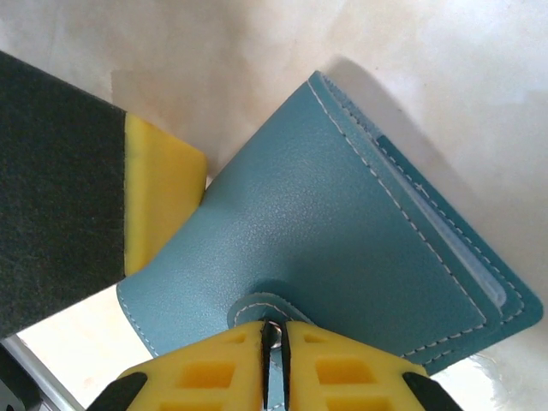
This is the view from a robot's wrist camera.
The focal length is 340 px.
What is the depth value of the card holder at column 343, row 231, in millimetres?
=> It's about 82 millimetres away.
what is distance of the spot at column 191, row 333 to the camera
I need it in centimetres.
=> I'd say 10.8 centimetres.
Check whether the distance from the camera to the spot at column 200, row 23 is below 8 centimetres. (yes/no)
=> No.
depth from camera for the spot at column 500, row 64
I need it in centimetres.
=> Looks like 7.5 centimetres.
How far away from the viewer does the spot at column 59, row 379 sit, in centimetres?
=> Looks like 17.9 centimetres.
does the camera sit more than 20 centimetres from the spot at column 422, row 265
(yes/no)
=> No.
